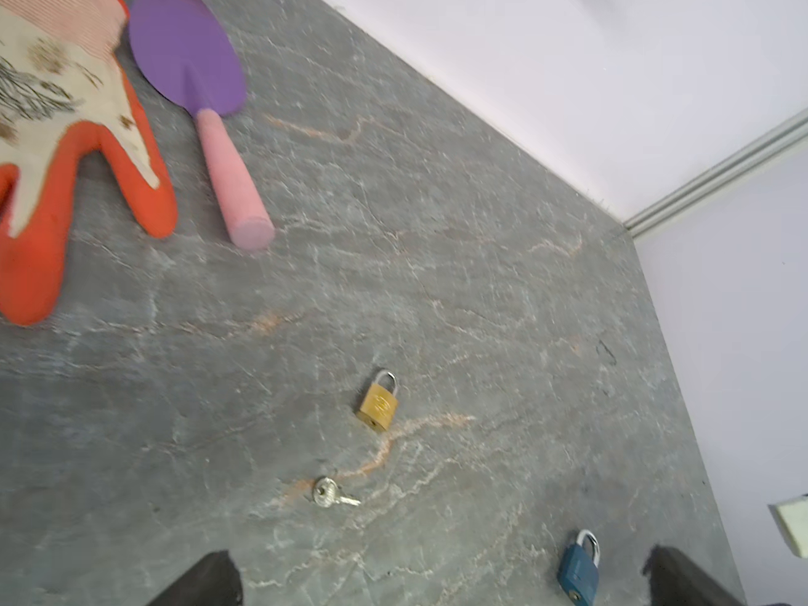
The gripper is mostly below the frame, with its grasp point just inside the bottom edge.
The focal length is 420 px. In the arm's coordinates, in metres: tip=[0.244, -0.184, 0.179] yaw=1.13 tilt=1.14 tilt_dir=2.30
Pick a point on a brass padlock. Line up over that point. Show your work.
Brass padlock: at (379, 403)
Where the gripper would land: (211, 591)
Offset right in the picture ≈ 0.082 m
Offset up in the picture ≈ 0.108 m
Picture right, in the arm's axes = (cos(yaw), sin(yaw)) = (cos(1.13), sin(1.13)) = (0.427, 0.904)
Picture up, in the arm's axes = (-sin(yaw), cos(yaw)) = (-0.904, 0.427)
Move = offset right × picture right + offset up × picture up = 0.082 × (0.427, 0.904) + 0.108 × (-0.904, 0.427) = (-0.063, 0.120) m
Target = tip + move = (0.244, -0.184) + (-0.063, 0.120) = (0.181, -0.064) m
Distance to move = √((-0.063)² + 0.120²) = 0.136 m
Already lined up (within 0.02 m)? 0.136 ≥ 0.02, so no
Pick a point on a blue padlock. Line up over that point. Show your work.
Blue padlock: at (580, 563)
Where the gripper would land: (211, 591)
Offset right in the picture ≈ 0.293 m
Offset up in the picture ≈ 0.020 m
Picture right, in the arm's axes = (cos(yaw), sin(yaw)) = (cos(1.13), sin(1.13)) = (0.427, 0.904)
Picture up, in the arm's axes = (-sin(yaw), cos(yaw)) = (-0.904, 0.427)
Move = offset right × picture right + offset up × picture up = 0.293 × (0.427, 0.904) + 0.020 × (-0.904, 0.427) = (0.107, 0.273) m
Target = tip + move = (0.244, -0.184) + (0.107, 0.273) = (0.351, 0.089) m
Distance to move = √(0.107² + 0.273²) = 0.293 m
Already lined up (within 0.02 m)? 0.293 ≥ 0.02, so no
